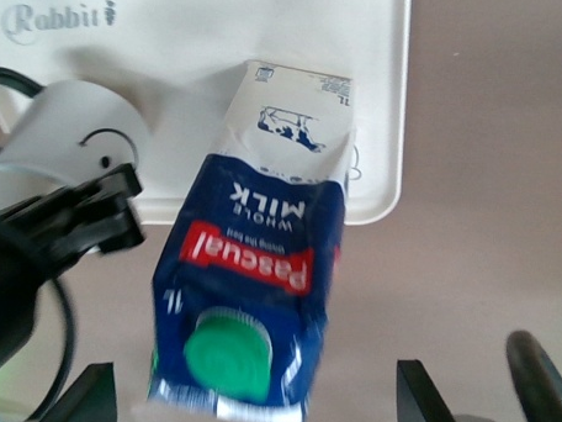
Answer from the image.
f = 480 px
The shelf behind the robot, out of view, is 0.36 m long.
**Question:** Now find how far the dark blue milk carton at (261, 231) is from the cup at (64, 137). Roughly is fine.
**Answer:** 15 cm

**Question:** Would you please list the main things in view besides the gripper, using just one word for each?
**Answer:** carton, tray, mug

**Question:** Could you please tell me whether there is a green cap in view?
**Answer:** Yes, there is a green cap in view.

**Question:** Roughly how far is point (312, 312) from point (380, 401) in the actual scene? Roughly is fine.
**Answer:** 46 cm

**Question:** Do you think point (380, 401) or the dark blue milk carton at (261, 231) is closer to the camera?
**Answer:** the dark blue milk carton at (261, 231)

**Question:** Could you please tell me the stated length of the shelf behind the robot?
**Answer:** 0.36 m

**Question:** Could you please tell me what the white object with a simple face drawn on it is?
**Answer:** A white mug

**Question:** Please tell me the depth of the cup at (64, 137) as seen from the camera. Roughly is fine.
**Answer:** 28 cm

